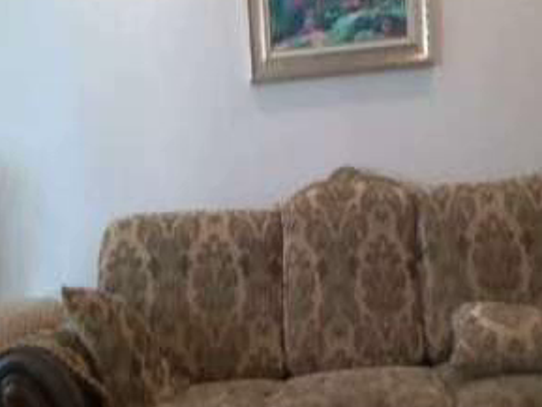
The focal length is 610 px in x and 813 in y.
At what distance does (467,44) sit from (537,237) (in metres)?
0.739

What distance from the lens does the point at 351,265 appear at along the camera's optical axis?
2.336 metres

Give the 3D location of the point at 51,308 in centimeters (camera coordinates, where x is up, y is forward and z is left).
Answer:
(-31.5, 247.9, 85.8)

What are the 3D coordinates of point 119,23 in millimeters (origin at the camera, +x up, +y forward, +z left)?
(591, 2824, 661)

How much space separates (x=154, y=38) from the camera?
9.189 feet

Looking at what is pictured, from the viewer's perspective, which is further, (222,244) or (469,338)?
(222,244)

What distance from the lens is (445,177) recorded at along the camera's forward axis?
2.597 m

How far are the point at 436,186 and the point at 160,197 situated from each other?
1.204 meters

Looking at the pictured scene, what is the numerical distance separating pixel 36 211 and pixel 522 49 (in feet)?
7.242

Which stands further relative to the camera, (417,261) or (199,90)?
(199,90)

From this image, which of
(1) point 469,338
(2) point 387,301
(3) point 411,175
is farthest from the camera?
(3) point 411,175

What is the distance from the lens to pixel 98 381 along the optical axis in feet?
6.397

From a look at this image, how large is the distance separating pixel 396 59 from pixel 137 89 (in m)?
1.144

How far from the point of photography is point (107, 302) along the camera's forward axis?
2054mm

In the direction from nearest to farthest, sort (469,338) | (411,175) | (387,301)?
(469,338)
(387,301)
(411,175)

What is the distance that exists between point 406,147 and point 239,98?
0.749m

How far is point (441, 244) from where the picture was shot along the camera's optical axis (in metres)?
2.299

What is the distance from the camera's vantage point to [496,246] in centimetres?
224.6

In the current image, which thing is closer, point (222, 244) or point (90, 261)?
point (222, 244)

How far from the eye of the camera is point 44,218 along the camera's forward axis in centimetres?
284.0

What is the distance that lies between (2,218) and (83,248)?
0.386 metres

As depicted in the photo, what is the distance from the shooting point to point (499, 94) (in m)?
2.581

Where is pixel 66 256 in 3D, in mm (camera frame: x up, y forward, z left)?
(-182, 2818, 905)
